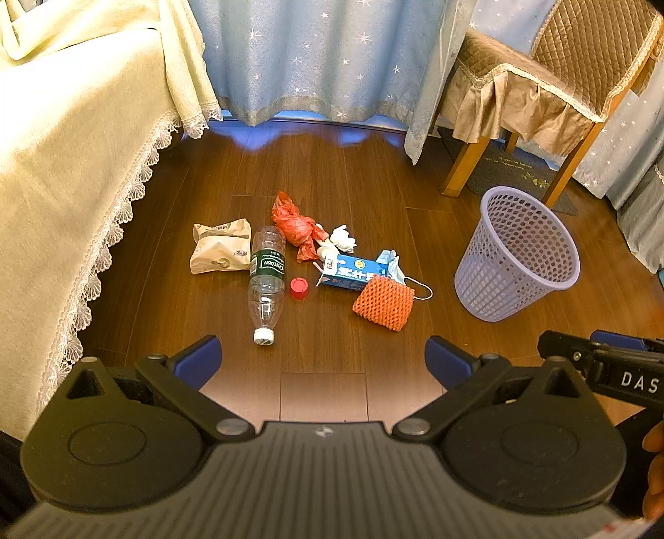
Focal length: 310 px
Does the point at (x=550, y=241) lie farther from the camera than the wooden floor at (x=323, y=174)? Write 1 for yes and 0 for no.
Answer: 0
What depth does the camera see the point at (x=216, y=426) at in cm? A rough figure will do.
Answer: Roughly 6 cm from the viewpoint.
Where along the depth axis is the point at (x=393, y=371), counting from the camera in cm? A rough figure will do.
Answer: Roughly 51 cm.
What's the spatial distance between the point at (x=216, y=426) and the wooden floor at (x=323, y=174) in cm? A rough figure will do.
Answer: About 77 cm.
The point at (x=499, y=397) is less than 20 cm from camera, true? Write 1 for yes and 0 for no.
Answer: 1
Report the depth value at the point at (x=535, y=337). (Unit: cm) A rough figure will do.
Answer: 58 cm or so.
